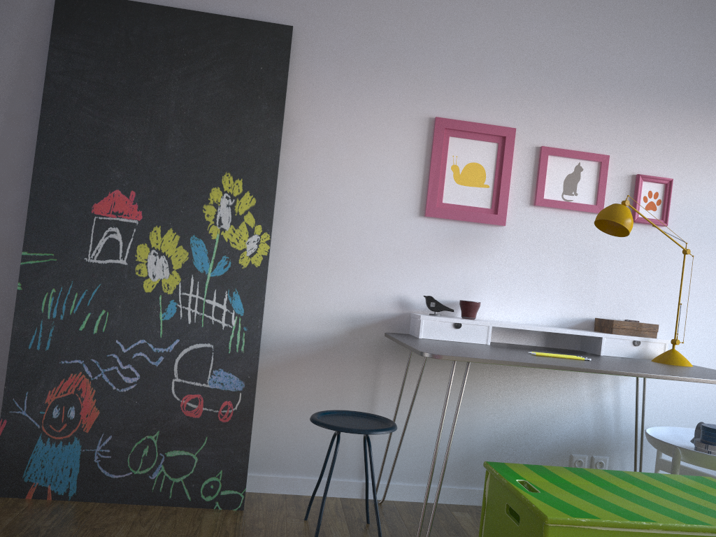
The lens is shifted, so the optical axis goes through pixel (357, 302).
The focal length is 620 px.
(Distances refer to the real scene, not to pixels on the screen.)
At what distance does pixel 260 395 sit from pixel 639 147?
2.07 m

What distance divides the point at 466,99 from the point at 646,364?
53.6 inches

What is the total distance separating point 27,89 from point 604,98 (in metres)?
2.51

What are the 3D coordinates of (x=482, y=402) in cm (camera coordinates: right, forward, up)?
(57, 283, -46)

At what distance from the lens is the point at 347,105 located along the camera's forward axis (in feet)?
8.86

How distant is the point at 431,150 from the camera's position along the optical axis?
2754 mm

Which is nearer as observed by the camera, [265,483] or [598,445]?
[265,483]

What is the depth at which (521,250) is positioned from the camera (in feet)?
9.27

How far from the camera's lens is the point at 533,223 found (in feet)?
9.27

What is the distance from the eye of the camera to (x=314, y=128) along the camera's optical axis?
2686 mm

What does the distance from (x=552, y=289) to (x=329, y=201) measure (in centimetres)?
110

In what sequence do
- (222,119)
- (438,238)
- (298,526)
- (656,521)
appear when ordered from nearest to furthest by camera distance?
(656,521) → (298,526) → (222,119) → (438,238)

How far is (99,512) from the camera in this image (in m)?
2.31

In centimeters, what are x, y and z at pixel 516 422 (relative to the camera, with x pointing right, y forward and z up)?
(73, 285, -55)

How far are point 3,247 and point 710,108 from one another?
3.21 metres

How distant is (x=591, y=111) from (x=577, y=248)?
63cm

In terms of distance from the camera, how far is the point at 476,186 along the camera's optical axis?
2.78 meters

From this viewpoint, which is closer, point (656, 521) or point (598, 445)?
point (656, 521)

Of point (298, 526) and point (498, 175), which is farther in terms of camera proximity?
point (498, 175)

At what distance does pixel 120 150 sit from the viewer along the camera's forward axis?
2.50 m

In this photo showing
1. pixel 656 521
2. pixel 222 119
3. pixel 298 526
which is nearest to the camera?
pixel 656 521

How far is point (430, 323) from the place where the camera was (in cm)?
258

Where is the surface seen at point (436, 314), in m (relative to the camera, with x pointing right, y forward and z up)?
(0.34, 2.71, -0.05)
